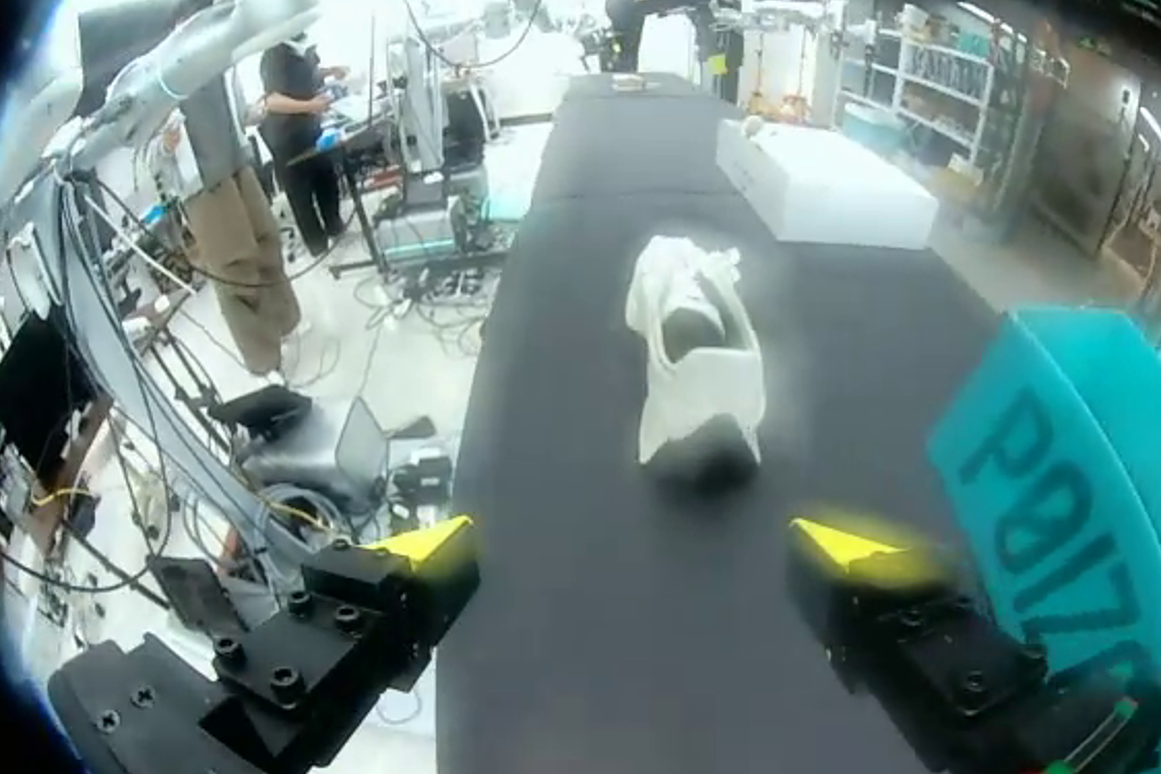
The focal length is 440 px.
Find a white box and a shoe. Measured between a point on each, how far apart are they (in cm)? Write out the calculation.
White box: pixel (812, 186), depth ~ 54.1 cm
Shoe: pixel (703, 413), depth ~ 28.6 cm
Offset in the image plane ~ 35.1 cm
Depth offset = 54.1 - 28.6 = 25.5 cm
Straight-line distance = sqrt(offset in the image plane**2 + depth offset**2) = sqrt(35.1**2 + 25.5**2) = 43.4 cm
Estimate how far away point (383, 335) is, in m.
1.656
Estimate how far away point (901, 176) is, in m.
0.610
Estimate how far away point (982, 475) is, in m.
0.250
